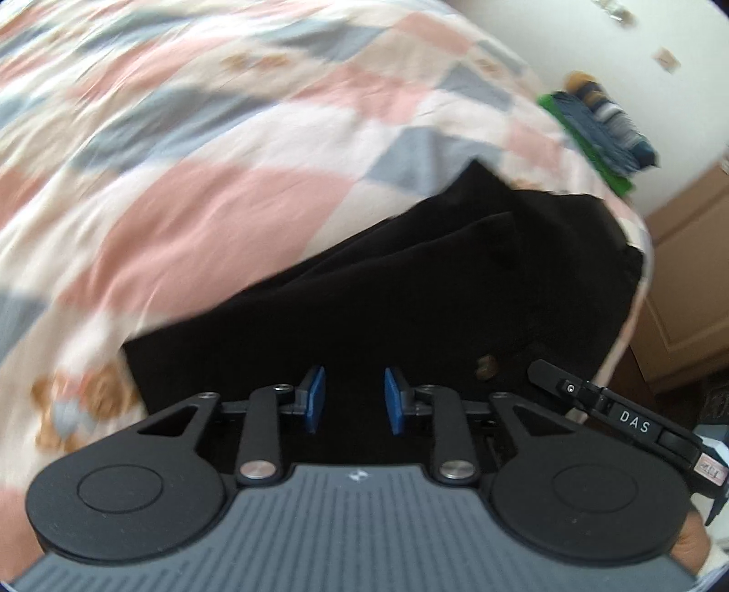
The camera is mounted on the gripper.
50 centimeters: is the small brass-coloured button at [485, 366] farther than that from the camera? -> No.
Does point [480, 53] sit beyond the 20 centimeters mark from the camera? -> Yes.
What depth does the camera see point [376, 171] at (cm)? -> Approx. 27.4 centimeters.
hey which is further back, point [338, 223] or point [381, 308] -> Point [338, 223].
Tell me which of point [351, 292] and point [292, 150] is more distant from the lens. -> Point [292, 150].
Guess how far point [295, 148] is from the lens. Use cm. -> Approx. 26.0 centimeters.
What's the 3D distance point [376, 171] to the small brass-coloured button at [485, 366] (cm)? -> Approx. 17.8 centimeters.
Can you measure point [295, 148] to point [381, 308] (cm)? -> Approx. 16.0 centimeters.
